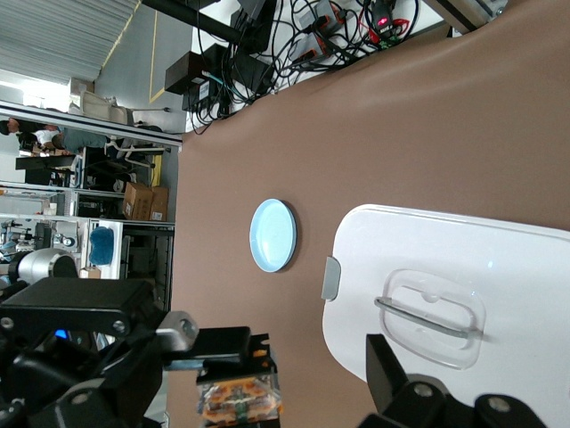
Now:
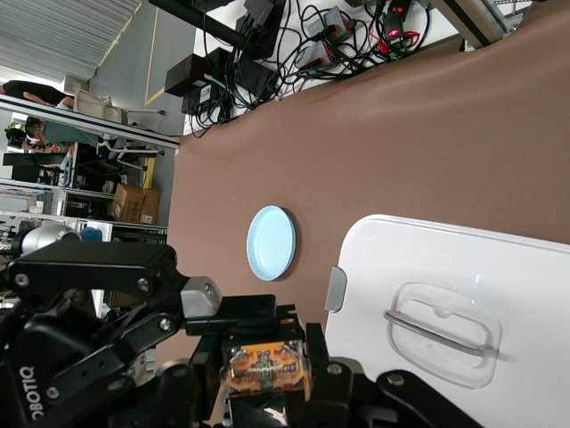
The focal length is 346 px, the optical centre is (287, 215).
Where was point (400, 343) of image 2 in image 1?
[392, 328]
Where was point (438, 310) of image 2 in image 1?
[426, 295]
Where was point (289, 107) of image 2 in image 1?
[285, 100]
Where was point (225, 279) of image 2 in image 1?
[232, 273]
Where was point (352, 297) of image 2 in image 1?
[346, 285]
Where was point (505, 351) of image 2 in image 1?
[489, 332]
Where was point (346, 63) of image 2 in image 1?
[339, 54]
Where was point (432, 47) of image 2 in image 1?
[421, 34]
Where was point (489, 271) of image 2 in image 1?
[473, 256]
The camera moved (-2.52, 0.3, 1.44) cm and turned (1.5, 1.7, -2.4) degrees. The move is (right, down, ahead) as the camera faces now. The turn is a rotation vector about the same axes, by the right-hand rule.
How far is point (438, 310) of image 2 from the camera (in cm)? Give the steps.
Match in image 1: (426, 295)
Lens distortion: small
Corrected for the turn = (426, 295) rotated by (-1.5, -1.7, 2.4) degrees = (411, 309)
Shift in x = 411 - 438 = -27 px
Pixels from centre = 411 - 287 = 124 px
Depth = (focal length × move right - pixels from centre × move ahead) / shift = (346 × (-2.52) - 124 × 1.44) / (-27) = (-871.92 - 178.56) / (-27) = -1050.48 / (-27) = 38.9 cm
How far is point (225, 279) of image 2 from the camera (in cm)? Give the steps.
Match in image 1: (232, 273)
Lens distortion: small
Corrected for the turn = (232, 273) rotated by (-1.5, -1.7, 2.4) degrees = (219, 280)
Shift in x = 219 - 225 = -6 px, too small to triangulate
Depth ≈ 102.6 cm
